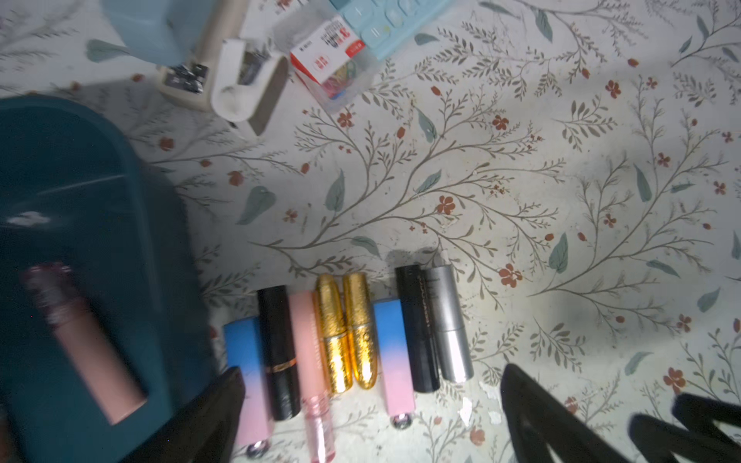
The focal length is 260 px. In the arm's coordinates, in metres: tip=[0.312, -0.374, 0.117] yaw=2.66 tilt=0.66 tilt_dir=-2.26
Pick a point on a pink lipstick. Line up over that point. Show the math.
Pink lipstick: pixel (84, 344)
Going straight down, the gripper lands at: (351, 332)
Gap right in the picture ≈ -0.162 m
Gap up in the picture ≈ -0.002 m
Picture right, in the arm's axes = (cos(yaw), sin(yaw)) = (cos(2.66), sin(2.66)) = (-0.886, 0.463)
Picture up, in the arm's axes = (-sin(yaw), cos(yaw)) = (-0.463, -0.886)
Move = gap right × picture right + gap up × picture up = -0.162 × (-0.886, 0.463) + (-0.002) × (-0.463, -0.886) = (0.144, -0.073) m
Goal = tip + move = (0.312, -0.374) + (0.144, -0.073) = (0.456, -0.447) m
Length of the move = √(0.144² + (-0.073)²) = 0.161 m
Lined up before the move (within 0.02 m)? 0.161 ≥ 0.02, so no
